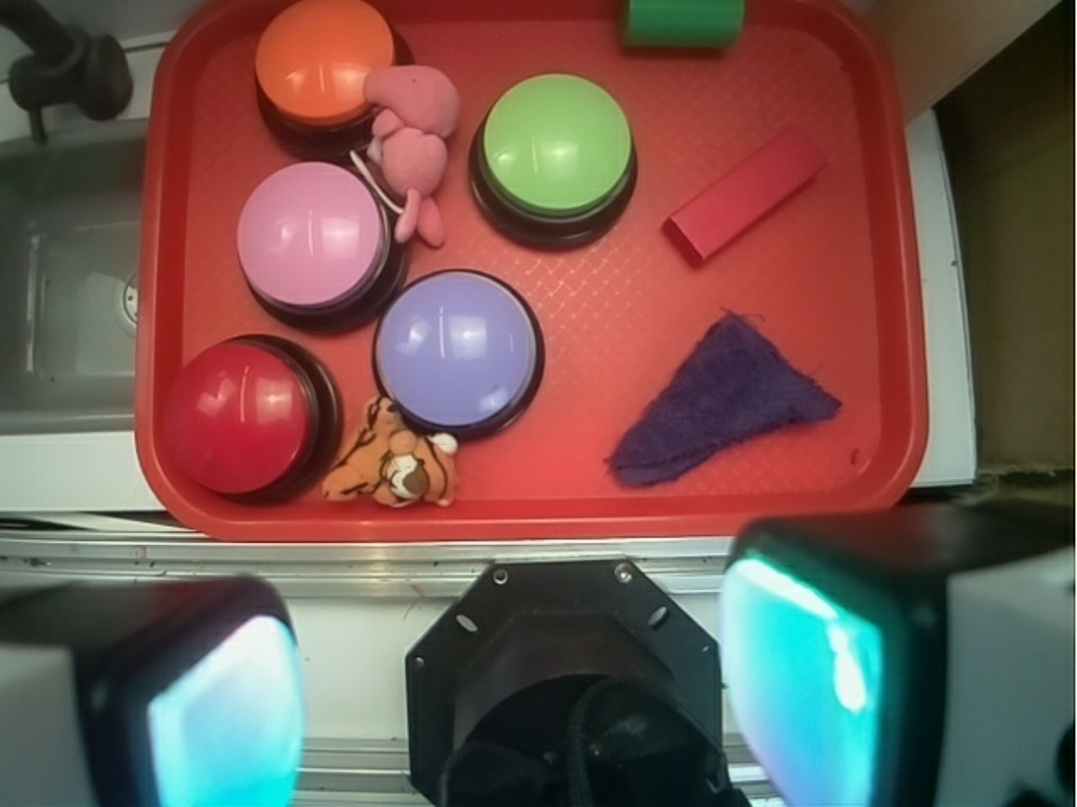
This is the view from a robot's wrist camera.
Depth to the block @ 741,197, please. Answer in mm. About 282 millimetres.
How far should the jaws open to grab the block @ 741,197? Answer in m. roughly 0.029 metres
